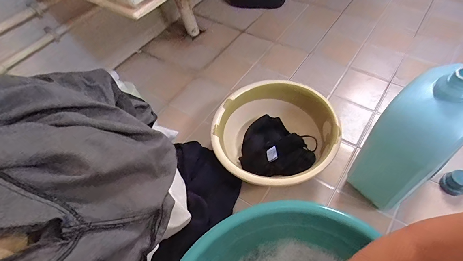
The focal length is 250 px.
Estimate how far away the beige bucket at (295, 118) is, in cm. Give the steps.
Opposite edges: (209, 132), (342, 132)
True size ~ 35.8 cm
Apparent size = 342 - 209 = 133 px
Distance = focal length * true size / apparent size = 250 * 35.8 / 133 = 67.3 cm
